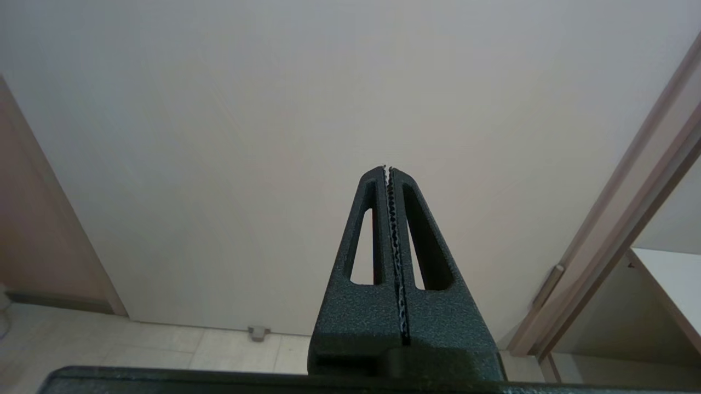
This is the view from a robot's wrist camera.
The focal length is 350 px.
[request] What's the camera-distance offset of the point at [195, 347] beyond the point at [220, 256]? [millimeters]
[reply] Estimated 131 millimeters.
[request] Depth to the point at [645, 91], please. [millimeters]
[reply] It's roughly 444 millimeters from the lens.
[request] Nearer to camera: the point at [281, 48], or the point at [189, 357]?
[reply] It looks like the point at [281, 48] is nearer.
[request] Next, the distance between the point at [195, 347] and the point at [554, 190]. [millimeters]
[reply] Looks like 817 millimeters.
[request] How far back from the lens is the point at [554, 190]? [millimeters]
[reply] The point at [554, 190] sits about 548 millimeters away.
